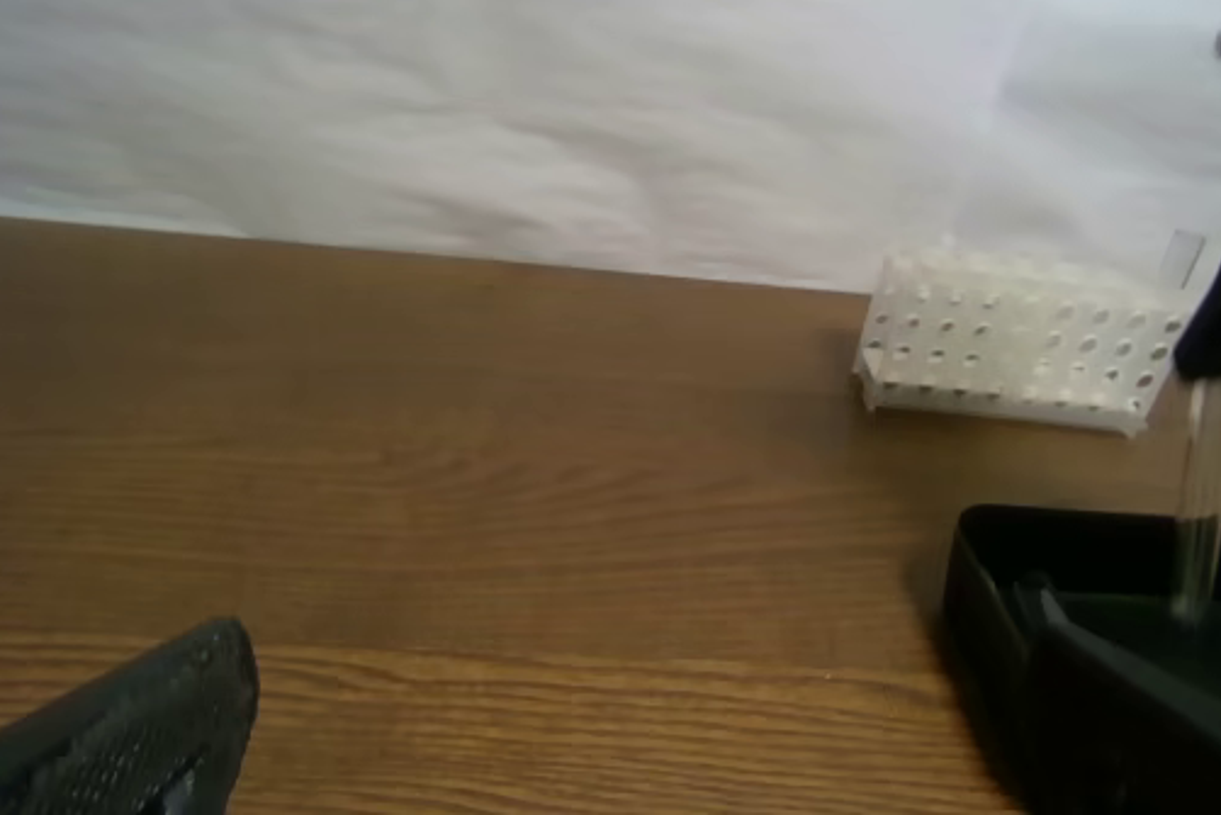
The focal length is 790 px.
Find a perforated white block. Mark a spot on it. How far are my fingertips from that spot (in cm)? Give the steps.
Where the fingertips would meet: at (636, 670), depth ~ 9.7 cm
Perforated white block: at (1003, 336), depth ~ 46.6 cm
Forward = object depth - fingertip depth = 46.6 - 9.7 = 36.9 cm
Right of the fingertips ~ 21.8 cm
Down from the fingertips ~ -6.1 cm
Distance = sqrt(forward**2 + right**2 + down**2) = sqrt(36.9**2 + 21.8**2 + (-6.1)**2) = 43.3 cm
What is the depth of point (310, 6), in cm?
52.8
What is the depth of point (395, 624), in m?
0.31
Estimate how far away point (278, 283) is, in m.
0.55
